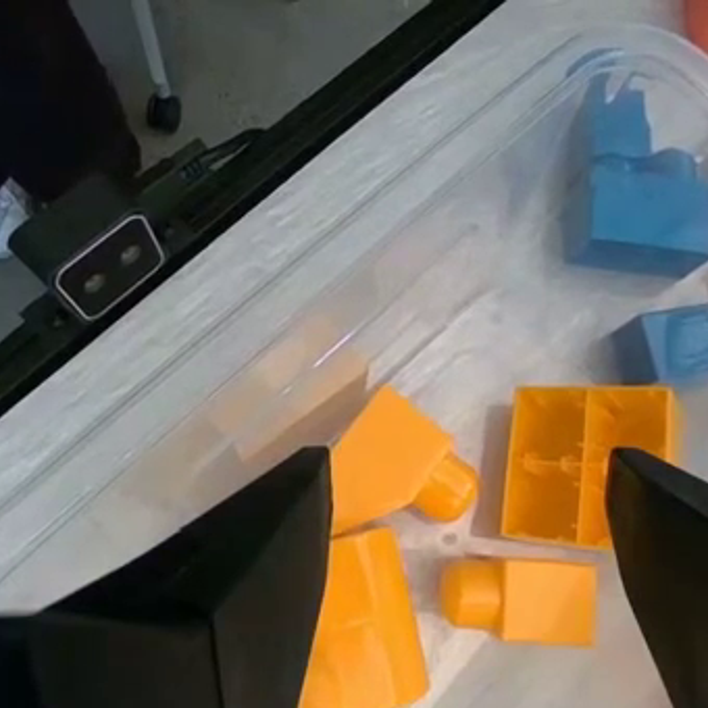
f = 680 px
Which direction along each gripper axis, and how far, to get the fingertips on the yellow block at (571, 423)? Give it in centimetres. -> 5.6 right / 6.1 down / 15.8 forward
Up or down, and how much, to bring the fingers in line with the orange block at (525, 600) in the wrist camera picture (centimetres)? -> 12.3 down
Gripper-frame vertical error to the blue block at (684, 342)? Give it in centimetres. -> 3.8 down
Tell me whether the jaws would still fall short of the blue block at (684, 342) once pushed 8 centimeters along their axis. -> yep
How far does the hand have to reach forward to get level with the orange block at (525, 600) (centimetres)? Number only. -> 12.5
